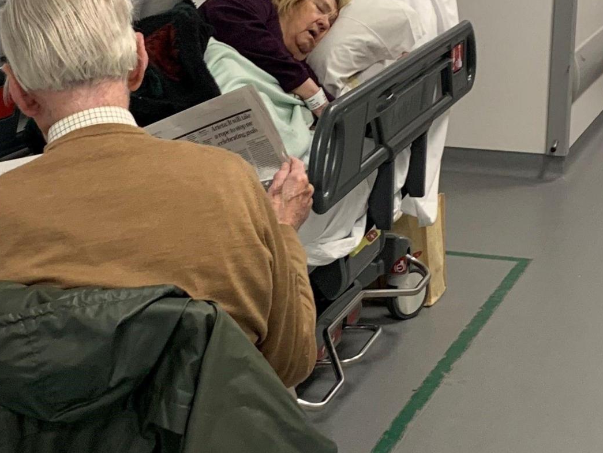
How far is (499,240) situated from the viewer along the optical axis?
4.44 meters

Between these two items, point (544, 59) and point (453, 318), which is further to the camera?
point (544, 59)

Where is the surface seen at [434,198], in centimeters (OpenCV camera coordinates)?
(36, -8, 346)

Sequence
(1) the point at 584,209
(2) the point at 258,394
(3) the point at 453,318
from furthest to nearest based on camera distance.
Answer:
(1) the point at 584,209
(3) the point at 453,318
(2) the point at 258,394

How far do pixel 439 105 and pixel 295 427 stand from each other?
1921 mm

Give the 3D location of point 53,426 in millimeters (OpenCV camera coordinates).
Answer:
(-281, 227, 1440)

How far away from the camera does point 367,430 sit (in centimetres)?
304

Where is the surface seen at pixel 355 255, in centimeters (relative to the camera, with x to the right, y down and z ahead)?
(13, 7, 308)

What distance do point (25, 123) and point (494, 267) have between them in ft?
5.76

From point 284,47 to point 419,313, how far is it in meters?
0.99

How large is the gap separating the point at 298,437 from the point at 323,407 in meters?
1.73

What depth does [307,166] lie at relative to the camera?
2700 mm

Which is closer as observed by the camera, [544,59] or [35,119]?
[35,119]

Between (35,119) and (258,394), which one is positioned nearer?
(258,394)

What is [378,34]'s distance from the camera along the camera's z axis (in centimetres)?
330

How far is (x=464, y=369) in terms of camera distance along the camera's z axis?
11.1 ft

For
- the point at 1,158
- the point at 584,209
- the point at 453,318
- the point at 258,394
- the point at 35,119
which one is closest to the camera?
the point at 258,394

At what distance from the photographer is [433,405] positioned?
317 cm

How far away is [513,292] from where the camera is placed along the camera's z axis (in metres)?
3.93

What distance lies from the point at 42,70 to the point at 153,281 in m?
0.35

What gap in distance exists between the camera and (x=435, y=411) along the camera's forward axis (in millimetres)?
3133

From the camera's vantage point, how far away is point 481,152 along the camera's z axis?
5.31m

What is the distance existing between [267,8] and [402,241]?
687 mm
